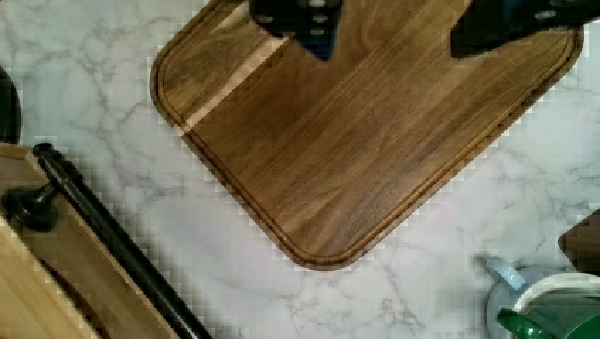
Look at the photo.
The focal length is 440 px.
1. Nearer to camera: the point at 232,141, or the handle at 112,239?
the handle at 112,239
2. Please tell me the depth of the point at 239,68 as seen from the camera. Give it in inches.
18.5 inches
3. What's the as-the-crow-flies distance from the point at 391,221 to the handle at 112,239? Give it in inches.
10.5 inches
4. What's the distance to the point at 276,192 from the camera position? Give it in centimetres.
45.9 centimetres
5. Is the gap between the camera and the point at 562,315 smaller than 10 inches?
no
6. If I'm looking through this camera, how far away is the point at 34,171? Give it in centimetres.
44.8 centimetres
